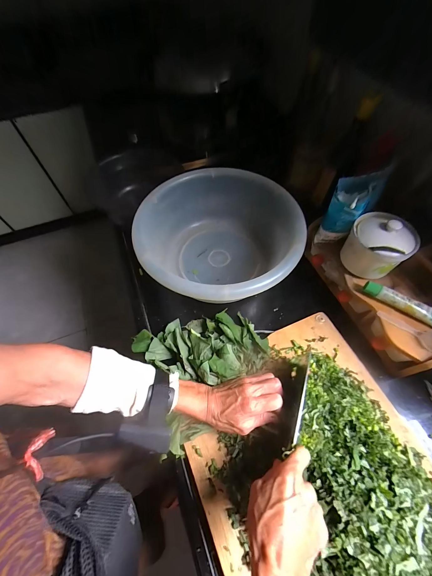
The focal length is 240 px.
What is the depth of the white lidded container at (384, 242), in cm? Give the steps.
Endpoints: (342, 247), (419, 247)
Real size ≈ 13.4 cm
Size in pixels = 419 - 342 = 77 px
Distance = focal length · real size / size in pixels = 240 · 13.4 / 77 = 41.8 cm
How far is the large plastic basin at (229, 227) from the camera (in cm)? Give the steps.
Endpoints: (131, 235), (306, 235)
Real size ≈ 37.8 cm
Size in pixels = 306 - 131 = 175 px
Distance = focal length · real size / size in pixels = 240 · 37.8 / 175 = 51.8 cm
